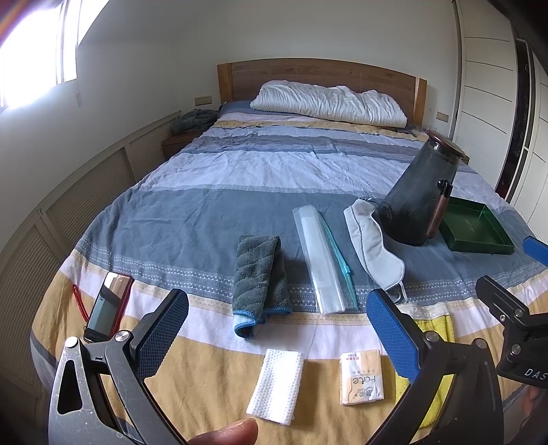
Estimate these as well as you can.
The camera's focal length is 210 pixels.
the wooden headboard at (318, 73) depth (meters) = 1.210
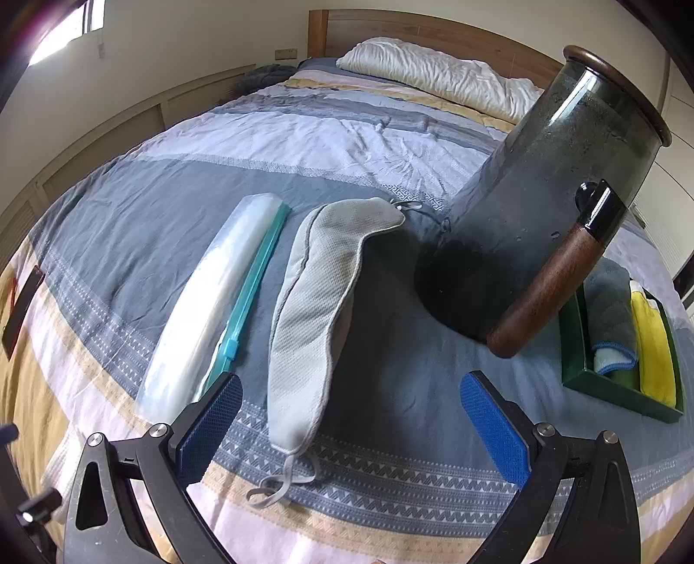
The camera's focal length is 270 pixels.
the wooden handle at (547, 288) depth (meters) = 0.109
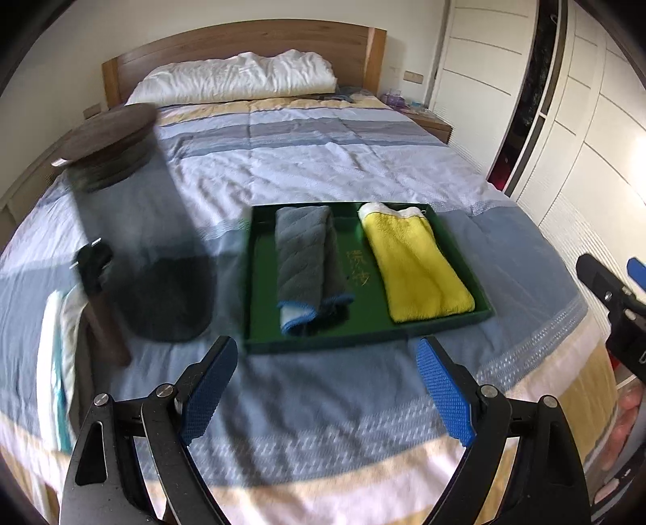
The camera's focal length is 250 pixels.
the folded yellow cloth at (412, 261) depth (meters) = 0.295
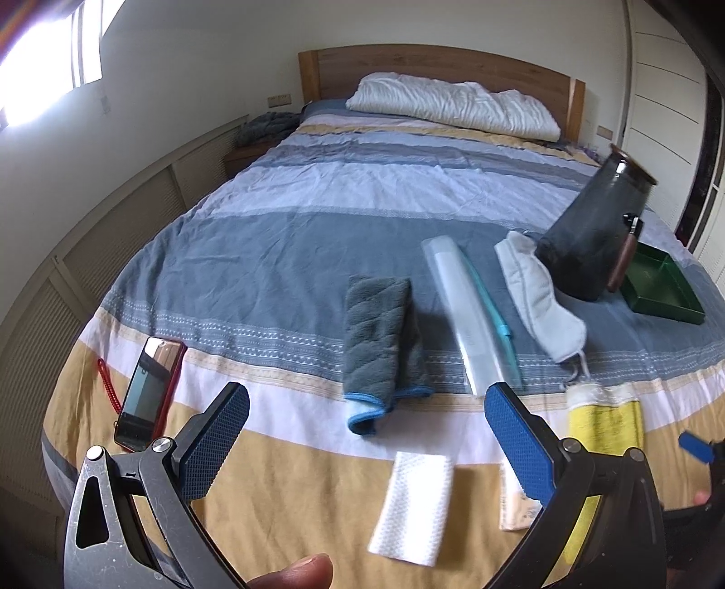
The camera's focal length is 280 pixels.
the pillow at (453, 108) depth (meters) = 0.917
